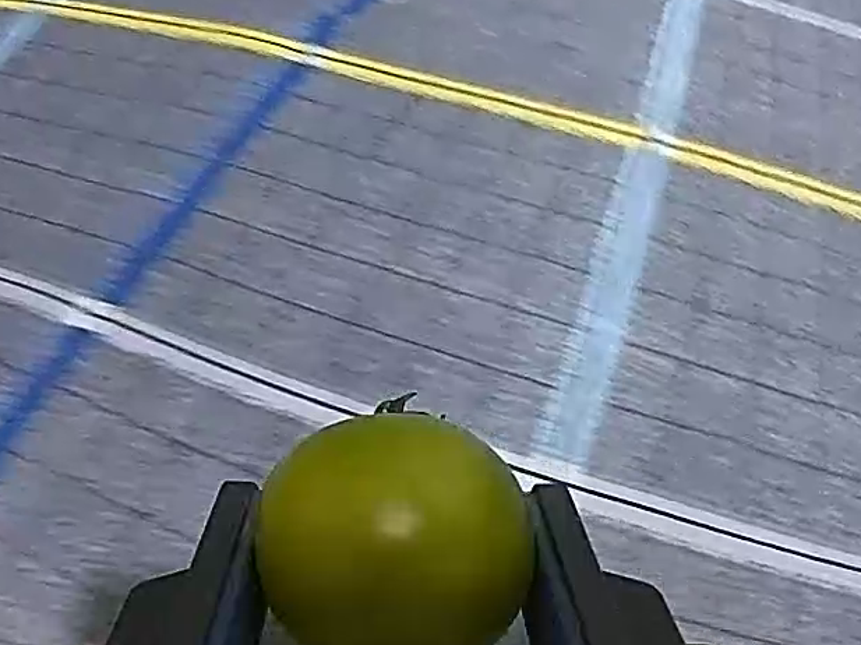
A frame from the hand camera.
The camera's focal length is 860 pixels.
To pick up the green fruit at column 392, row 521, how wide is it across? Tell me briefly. Maybe 3.6 cm.
